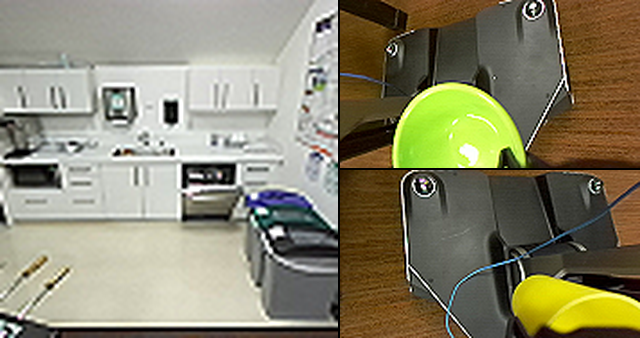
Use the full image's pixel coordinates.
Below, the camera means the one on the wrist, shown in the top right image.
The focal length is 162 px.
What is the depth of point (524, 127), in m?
0.399
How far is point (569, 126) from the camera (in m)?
0.552
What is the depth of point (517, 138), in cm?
12.3
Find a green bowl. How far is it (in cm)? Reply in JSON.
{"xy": [457, 129], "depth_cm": 16.8}
